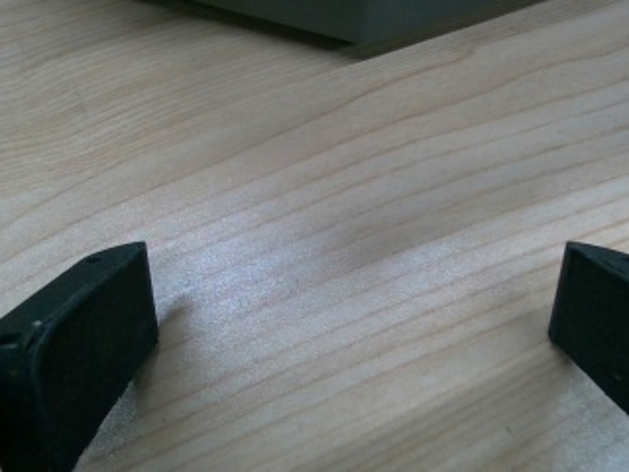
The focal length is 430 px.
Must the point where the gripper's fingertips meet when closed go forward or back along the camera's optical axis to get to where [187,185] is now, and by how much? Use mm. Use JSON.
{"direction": "forward", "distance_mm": 30}

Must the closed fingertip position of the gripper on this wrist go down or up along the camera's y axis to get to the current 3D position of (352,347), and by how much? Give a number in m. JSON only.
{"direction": "down", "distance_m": 0.023}

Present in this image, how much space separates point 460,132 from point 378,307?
0.242ft

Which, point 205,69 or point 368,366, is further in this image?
point 205,69

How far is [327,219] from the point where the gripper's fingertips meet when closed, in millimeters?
27

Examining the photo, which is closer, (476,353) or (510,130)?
(476,353)

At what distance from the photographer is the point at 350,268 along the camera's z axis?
12.9 centimetres

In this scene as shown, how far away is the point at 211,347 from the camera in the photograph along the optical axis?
118mm

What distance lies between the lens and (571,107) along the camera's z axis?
160 mm

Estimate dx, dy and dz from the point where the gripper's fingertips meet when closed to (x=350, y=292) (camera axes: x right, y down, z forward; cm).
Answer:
(0.2, 0.9, 1.2)

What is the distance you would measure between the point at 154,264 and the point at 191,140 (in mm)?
49

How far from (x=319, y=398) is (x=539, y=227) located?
0.087m

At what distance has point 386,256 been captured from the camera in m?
0.131

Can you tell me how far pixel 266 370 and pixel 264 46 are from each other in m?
0.130

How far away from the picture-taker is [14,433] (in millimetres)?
61

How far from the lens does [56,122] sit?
0.156 meters

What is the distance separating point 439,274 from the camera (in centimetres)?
12.8

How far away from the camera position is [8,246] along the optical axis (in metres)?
0.133

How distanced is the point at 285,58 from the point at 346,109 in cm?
3.6

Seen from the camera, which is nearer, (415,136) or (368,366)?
(368,366)

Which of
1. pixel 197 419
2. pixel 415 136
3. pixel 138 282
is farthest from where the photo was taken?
pixel 415 136

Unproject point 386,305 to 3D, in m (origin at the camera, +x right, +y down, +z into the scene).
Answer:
(0.021, 0.020, 0.124)

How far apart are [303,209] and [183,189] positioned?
0.134 ft

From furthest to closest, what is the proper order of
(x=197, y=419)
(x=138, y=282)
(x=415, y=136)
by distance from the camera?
(x=415, y=136) → (x=197, y=419) → (x=138, y=282)

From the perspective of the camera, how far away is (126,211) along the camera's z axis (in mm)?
139

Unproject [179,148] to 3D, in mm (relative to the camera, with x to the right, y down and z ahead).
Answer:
(-48, -31, 151)

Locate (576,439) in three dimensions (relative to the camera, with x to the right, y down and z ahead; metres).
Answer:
(0.066, 0.051, 0.107)
